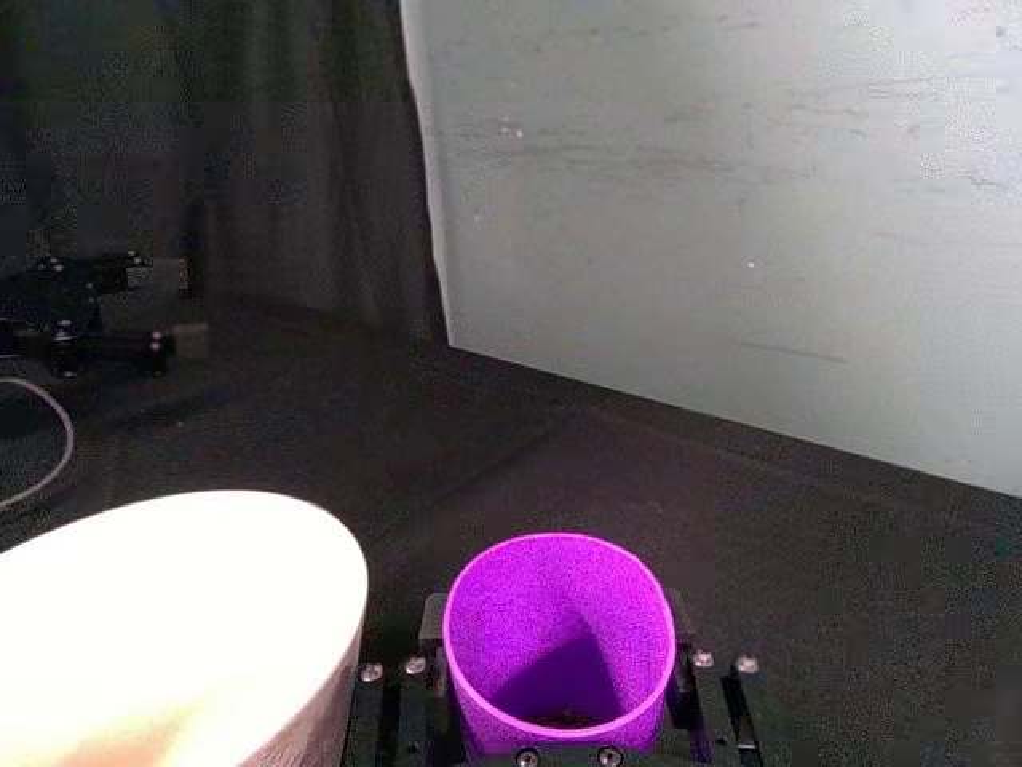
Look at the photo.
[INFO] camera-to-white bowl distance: 9.2 in
